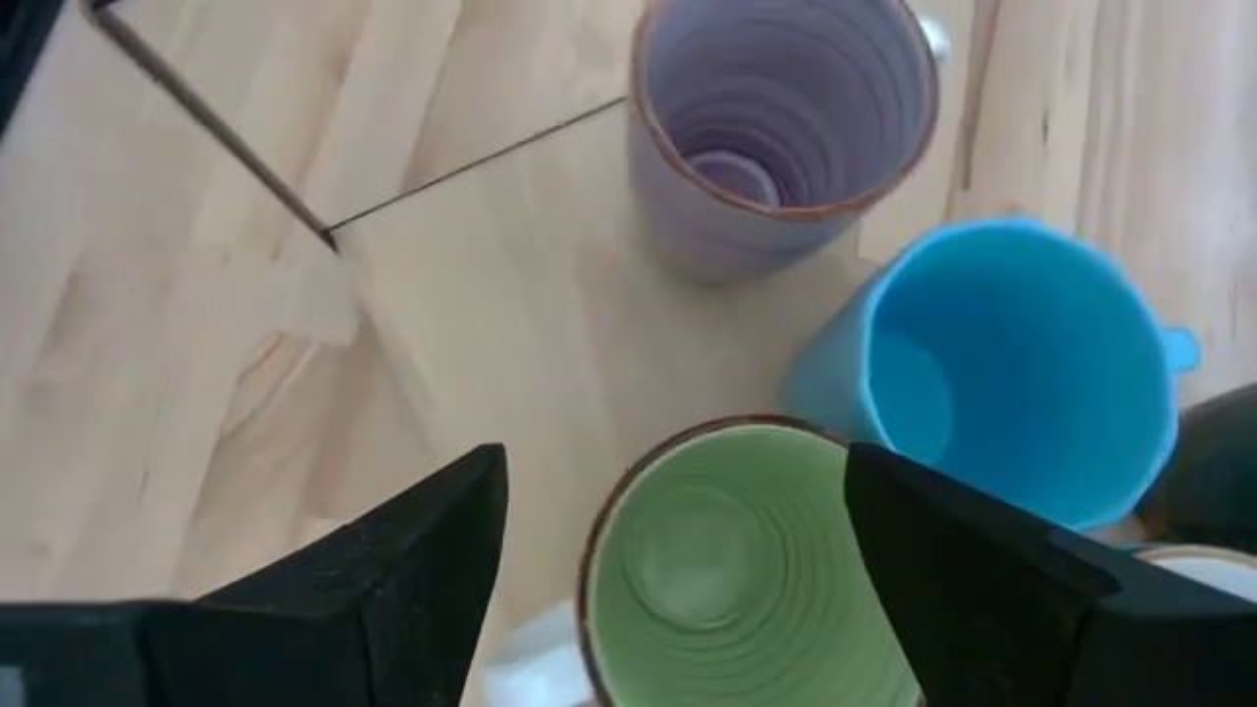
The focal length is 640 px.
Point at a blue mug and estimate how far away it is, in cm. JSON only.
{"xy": [1002, 374], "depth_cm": 22.7}
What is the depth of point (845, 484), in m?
0.107
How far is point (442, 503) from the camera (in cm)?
8.0
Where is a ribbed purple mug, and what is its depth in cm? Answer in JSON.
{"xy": [788, 128], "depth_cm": 24.5}
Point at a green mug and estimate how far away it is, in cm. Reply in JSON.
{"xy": [737, 570], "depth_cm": 24.9}
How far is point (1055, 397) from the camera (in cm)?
20.2
